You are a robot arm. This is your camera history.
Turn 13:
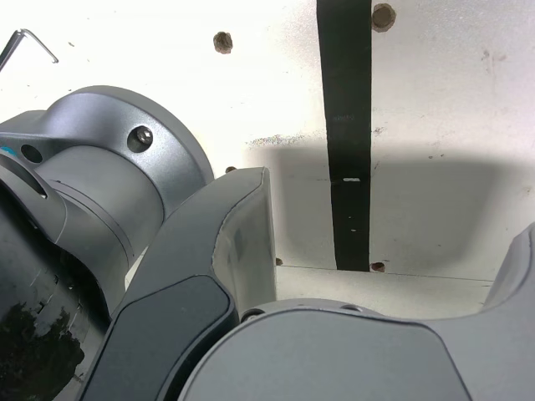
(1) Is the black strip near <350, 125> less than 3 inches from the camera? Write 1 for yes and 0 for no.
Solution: 0
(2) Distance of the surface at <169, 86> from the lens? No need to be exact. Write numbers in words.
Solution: six inches
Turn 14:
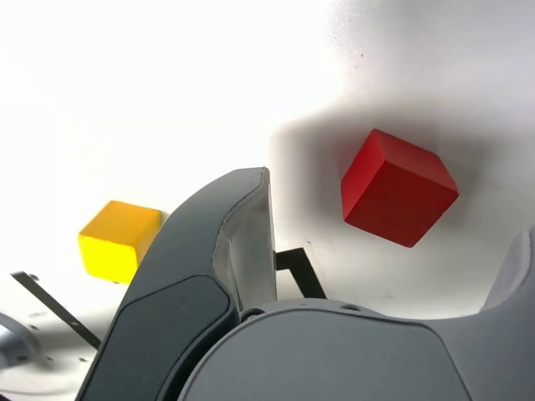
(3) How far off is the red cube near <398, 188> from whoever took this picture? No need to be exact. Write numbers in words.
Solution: six inches
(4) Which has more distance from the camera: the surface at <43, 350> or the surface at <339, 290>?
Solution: the surface at <43, 350>
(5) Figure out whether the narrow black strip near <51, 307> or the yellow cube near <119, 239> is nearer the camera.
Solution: the yellow cube
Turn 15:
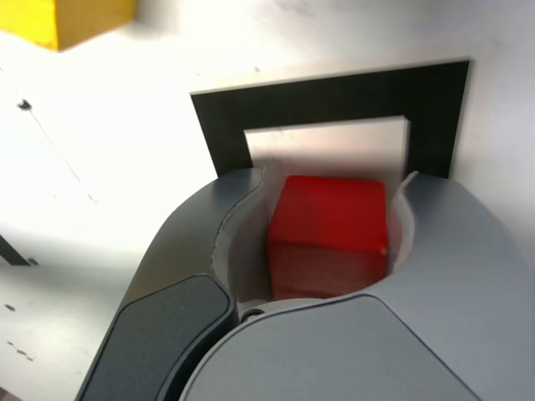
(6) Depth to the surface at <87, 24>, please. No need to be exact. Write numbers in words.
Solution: three inches
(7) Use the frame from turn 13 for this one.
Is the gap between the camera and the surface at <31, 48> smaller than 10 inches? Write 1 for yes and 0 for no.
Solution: 1
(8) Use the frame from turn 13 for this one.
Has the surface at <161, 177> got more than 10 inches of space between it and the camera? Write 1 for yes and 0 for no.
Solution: 0
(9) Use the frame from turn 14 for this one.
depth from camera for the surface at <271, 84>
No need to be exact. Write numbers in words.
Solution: seven inches
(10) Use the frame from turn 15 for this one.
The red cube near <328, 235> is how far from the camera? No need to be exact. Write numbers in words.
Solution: four inches
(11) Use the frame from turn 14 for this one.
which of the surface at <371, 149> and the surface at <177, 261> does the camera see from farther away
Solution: the surface at <371, 149>
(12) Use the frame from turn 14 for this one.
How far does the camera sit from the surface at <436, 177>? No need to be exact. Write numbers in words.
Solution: six inches
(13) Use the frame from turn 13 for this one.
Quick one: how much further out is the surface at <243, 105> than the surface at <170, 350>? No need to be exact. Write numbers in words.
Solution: four inches
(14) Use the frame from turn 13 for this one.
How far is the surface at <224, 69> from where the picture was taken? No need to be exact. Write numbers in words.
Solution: six inches
